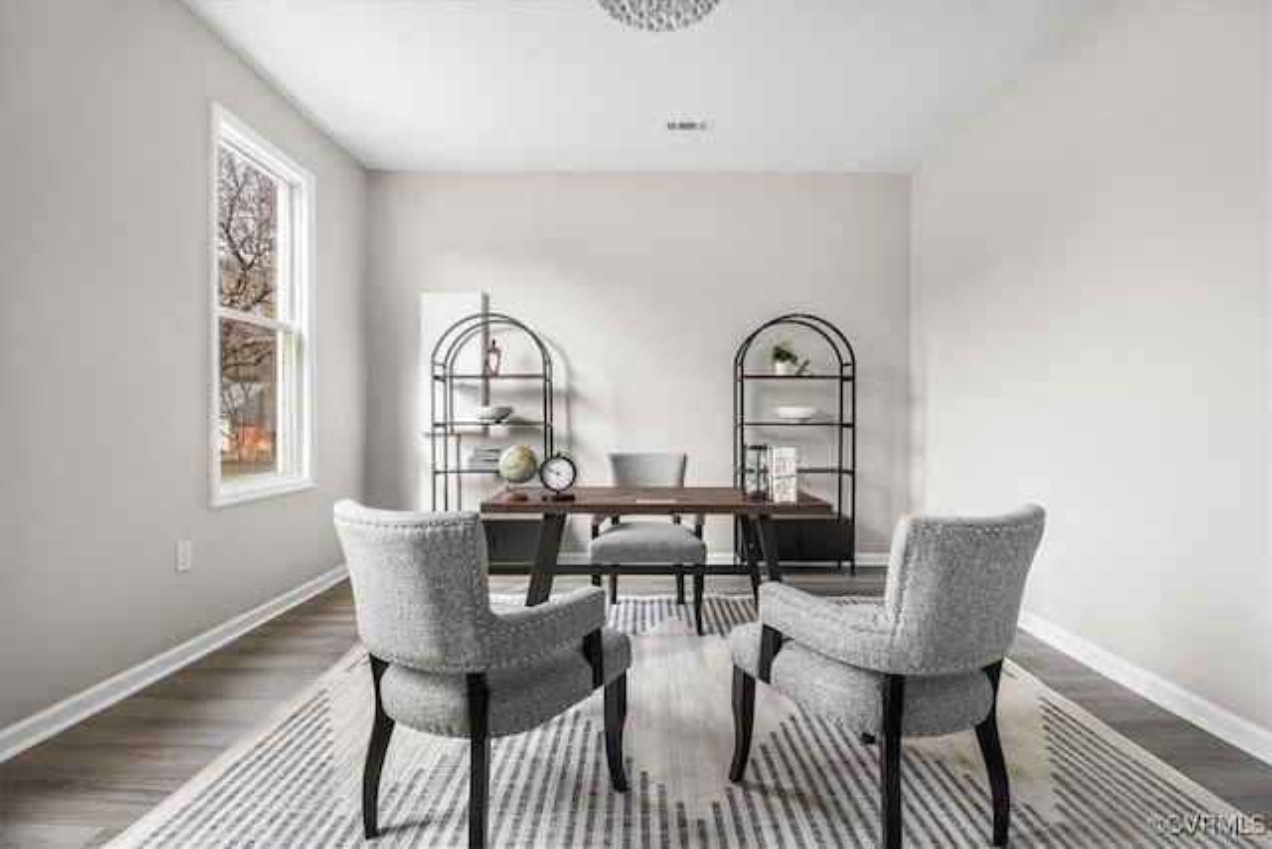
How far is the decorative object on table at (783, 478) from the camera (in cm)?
281.1
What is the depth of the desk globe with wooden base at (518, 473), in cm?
301.0
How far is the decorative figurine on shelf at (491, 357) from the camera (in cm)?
464.5
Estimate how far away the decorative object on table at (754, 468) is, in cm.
299.0
